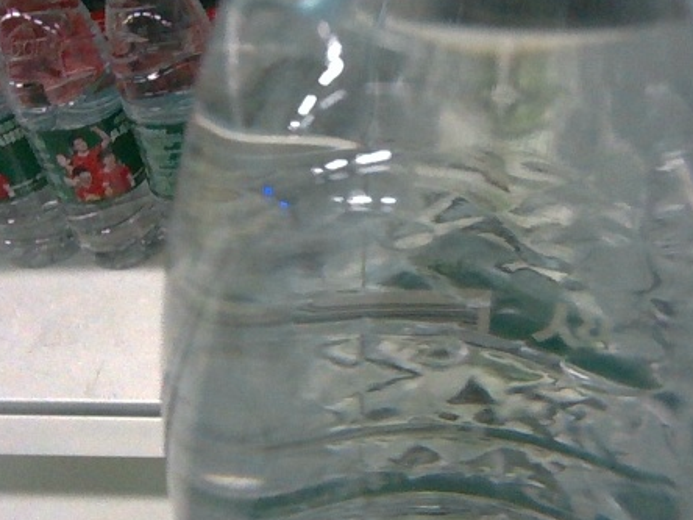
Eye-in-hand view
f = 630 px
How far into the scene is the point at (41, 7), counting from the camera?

I'd estimate 35.4 centimetres.

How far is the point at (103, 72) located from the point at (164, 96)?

About 4.5 centimetres apart.

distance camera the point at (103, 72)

37.9 centimetres, roughly.

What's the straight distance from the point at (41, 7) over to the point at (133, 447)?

About 25.3 centimetres.

